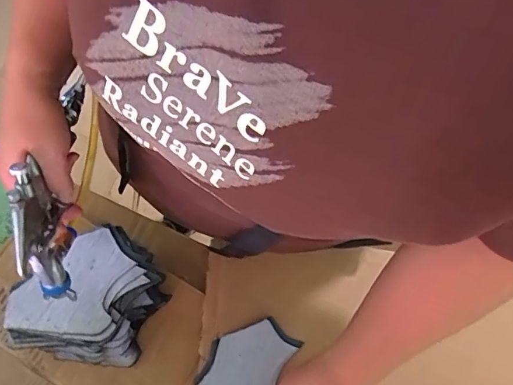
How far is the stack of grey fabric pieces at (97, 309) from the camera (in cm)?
52.0
